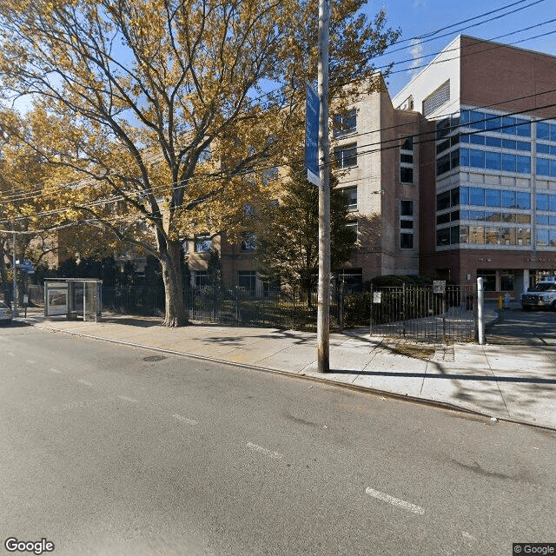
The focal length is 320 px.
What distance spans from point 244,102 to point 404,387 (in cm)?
1268

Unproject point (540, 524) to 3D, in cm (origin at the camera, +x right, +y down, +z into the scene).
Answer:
(233, 218, 285)

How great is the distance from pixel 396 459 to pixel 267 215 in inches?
620

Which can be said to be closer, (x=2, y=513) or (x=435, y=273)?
(x=2, y=513)

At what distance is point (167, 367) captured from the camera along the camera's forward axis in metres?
8.35

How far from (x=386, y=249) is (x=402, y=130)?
13.5 metres

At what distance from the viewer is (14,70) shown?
40.4 feet

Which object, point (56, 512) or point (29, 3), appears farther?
point (29, 3)

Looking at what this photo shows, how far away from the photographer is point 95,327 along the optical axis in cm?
1605

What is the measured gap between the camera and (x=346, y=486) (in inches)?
133

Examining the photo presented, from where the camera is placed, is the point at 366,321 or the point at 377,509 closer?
the point at 377,509

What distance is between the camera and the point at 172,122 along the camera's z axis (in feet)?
44.6

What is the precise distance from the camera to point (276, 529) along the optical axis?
278cm

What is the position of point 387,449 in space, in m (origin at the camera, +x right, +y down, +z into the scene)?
(1.42, 2.23, 4.18)

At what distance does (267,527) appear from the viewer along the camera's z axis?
2801 millimetres

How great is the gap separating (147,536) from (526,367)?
8.84 m

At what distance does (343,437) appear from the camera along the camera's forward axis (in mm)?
4516

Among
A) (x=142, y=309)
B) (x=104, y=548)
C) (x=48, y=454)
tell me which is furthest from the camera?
(x=142, y=309)

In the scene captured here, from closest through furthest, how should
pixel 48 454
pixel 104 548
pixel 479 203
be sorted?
pixel 104 548
pixel 48 454
pixel 479 203

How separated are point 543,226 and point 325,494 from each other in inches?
1481

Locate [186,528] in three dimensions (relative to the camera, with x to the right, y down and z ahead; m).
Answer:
(-0.80, 2.18, 2.79)

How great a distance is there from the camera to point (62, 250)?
26984 millimetres

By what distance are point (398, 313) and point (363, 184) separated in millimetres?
13350
